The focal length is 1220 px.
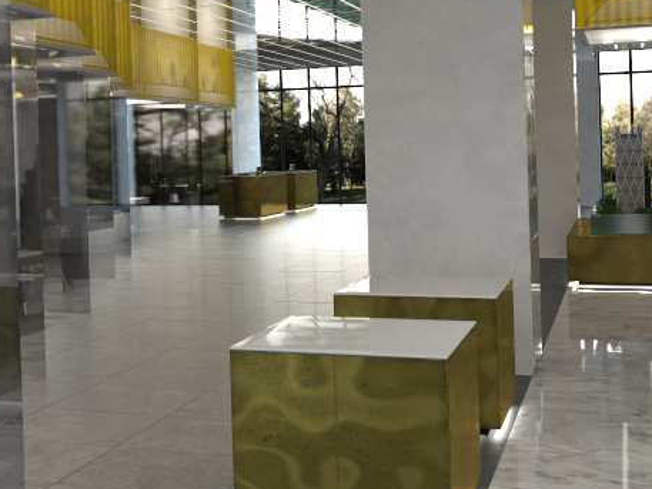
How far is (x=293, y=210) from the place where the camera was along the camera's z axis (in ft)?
159

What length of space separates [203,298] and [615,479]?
36.9ft

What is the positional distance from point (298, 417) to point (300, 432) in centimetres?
9

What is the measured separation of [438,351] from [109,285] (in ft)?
48.9

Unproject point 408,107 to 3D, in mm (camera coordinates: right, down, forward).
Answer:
(834, -1457, 13395)

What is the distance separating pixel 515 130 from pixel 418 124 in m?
0.95

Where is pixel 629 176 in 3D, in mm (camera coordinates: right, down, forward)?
(5134, -1249, 23218)

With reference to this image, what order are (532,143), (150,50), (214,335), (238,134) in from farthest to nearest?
(238,134)
(150,50)
(214,335)
(532,143)

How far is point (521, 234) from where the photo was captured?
43.5 feet

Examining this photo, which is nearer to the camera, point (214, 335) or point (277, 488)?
point (277, 488)

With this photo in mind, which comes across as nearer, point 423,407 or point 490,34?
point 423,407

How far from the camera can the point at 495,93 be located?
13200 millimetres

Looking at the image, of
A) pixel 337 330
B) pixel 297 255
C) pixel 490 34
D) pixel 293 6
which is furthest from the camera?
pixel 293 6

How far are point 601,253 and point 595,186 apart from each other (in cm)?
2797

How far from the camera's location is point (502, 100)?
1319cm

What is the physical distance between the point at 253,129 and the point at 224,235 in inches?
754

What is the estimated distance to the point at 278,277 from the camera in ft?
76.1

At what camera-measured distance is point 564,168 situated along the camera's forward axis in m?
26.7

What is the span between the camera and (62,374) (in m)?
13.0

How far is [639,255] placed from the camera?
69.2 feet

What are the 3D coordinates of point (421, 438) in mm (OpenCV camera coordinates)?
(505, 1110, 7452)

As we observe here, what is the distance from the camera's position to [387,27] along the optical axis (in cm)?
1337

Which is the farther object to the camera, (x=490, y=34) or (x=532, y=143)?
(x=532, y=143)
